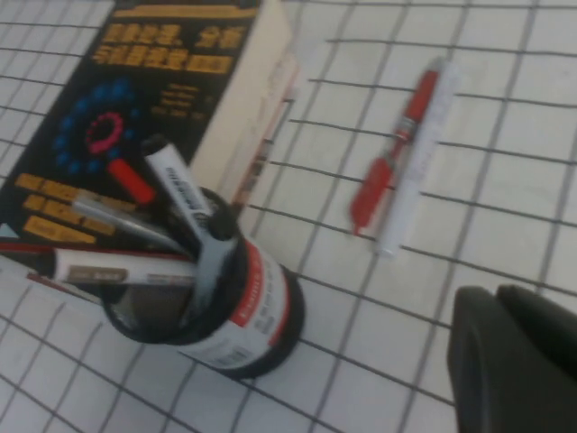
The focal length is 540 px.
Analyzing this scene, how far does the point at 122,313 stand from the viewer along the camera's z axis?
0.323 m

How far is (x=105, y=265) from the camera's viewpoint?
29.5cm

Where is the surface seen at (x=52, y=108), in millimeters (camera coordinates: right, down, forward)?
(-200, -100, 482)

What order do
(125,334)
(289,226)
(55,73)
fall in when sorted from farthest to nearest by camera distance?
(55,73), (289,226), (125,334)

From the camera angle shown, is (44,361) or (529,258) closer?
(529,258)

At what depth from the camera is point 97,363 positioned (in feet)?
1.352

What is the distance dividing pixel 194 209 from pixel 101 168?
156mm

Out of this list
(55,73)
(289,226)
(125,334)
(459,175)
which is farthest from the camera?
(55,73)

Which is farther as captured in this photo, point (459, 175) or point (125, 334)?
point (459, 175)

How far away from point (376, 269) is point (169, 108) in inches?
7.77

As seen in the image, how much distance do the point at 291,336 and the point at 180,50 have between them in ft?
0.814

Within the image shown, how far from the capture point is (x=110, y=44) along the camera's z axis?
0.487 meters

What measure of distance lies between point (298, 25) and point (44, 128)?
0.239 m

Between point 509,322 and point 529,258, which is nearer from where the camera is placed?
point 509,322

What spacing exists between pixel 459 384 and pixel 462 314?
1.4 cm

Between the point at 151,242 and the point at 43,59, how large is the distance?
42.5cm

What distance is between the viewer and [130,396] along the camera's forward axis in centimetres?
38.7

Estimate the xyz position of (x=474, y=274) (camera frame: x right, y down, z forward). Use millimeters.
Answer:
(115, 31, 326)

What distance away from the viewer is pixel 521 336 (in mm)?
91

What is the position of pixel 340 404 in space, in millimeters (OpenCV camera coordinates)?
(35, 108, 324)

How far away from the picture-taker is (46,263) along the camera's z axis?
0.282m

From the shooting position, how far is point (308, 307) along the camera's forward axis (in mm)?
361

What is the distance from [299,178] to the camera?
0.411m
